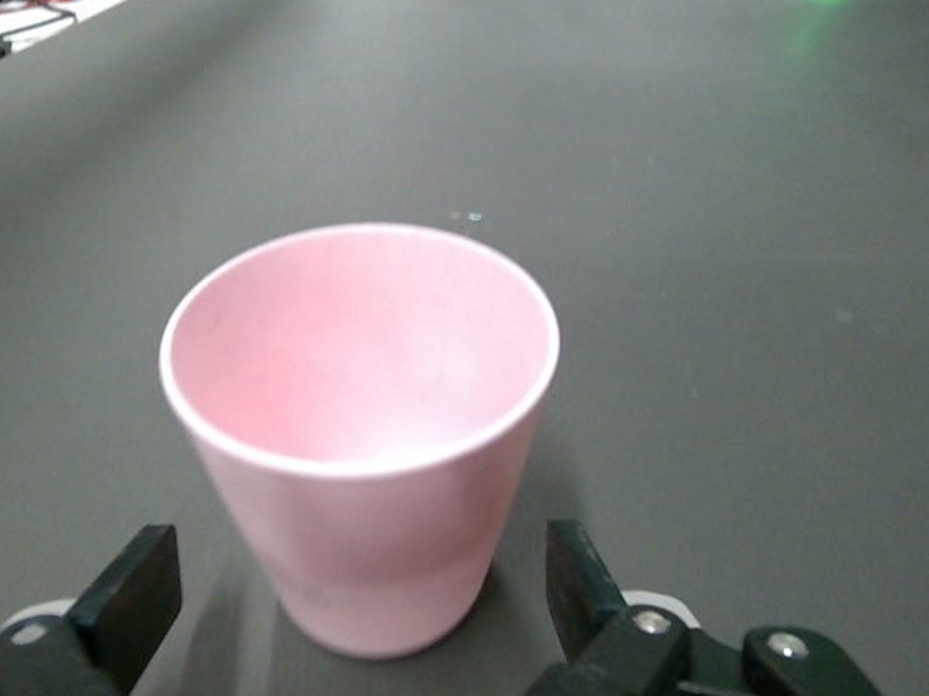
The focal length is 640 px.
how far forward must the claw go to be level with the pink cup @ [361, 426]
0.021 m
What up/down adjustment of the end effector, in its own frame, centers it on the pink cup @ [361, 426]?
0.032 m up
